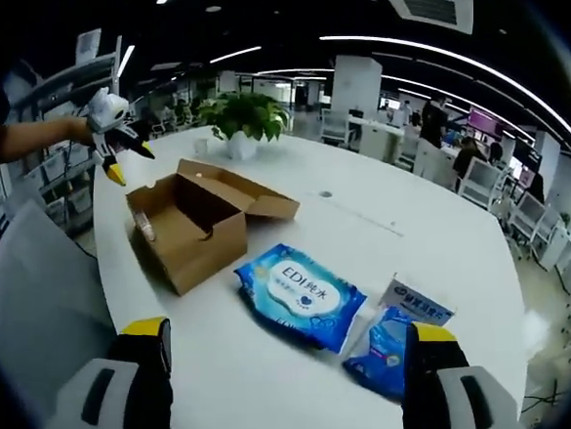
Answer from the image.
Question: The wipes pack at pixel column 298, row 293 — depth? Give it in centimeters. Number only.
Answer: 26.6

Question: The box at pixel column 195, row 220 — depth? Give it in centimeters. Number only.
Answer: 45.3

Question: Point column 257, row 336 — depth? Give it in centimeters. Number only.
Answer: 24.0

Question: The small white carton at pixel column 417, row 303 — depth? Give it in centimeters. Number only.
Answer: 23.4

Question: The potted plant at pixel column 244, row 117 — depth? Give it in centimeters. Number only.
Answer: 71.8

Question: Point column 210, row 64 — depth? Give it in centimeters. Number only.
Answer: 483.4

